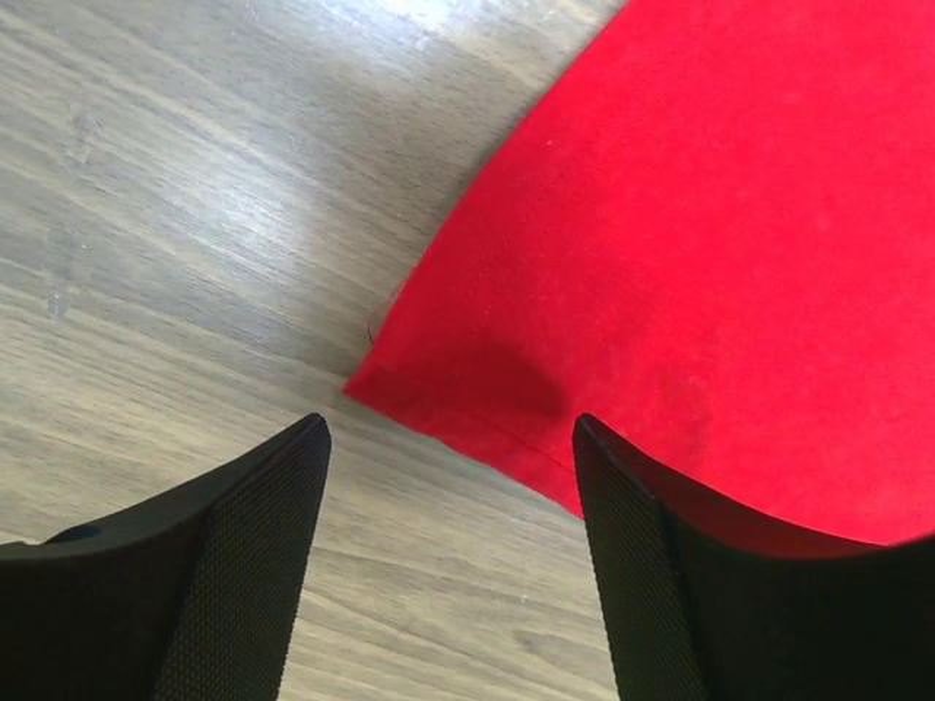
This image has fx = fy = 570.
forward reach from the gripper tips to the red cloth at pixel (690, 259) - 0.029 m
sideways offset of the red cloth from fingertips - right by 0.061 m
